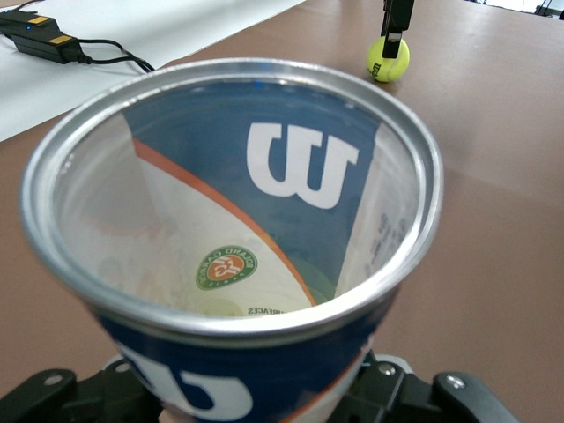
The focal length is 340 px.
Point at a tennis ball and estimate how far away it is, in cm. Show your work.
Position in the image: (384, 70)
Edges: (367, 59), (409, 59)
Span in pixels = 409 - 367 = 42 px
Actual span ~ 6.5 cm
Distance from the camera = focal length * actual span / span in pixels = 340 * 6.5 / 42 = 52.6 cm
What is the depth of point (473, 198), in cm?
36.9
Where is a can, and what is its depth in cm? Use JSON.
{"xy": [235, 211], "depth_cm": 13.8}
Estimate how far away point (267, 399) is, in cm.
7.2
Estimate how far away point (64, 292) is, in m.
0.27
